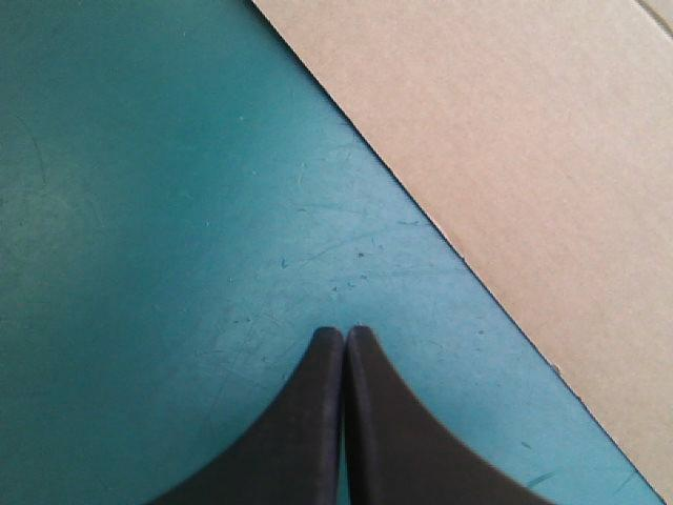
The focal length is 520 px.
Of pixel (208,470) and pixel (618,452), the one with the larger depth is pixel (618,452).
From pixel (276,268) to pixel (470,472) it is 4.8 inches.
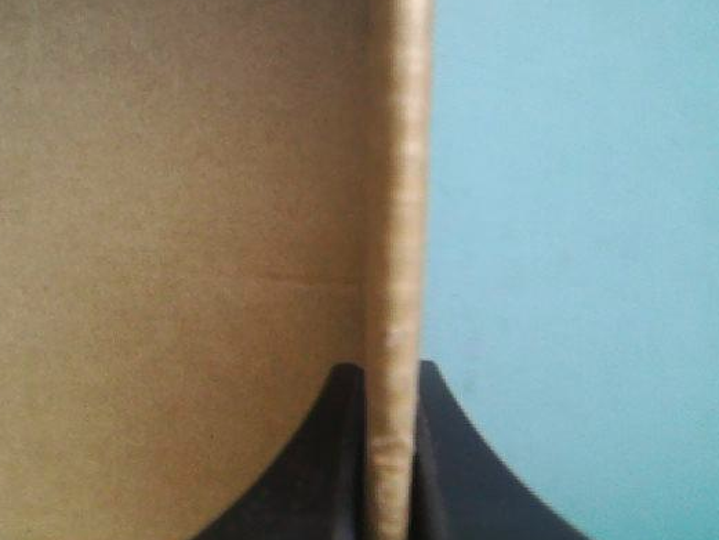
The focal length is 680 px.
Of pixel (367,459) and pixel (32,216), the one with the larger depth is pixel (32,216).
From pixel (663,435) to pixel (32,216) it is 10.7 inches.
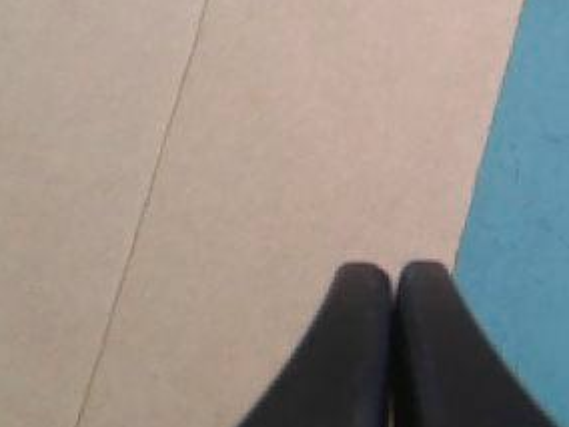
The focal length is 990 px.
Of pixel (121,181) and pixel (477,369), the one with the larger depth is pixel (121,181).
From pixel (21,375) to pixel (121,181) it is 2.5 inches.
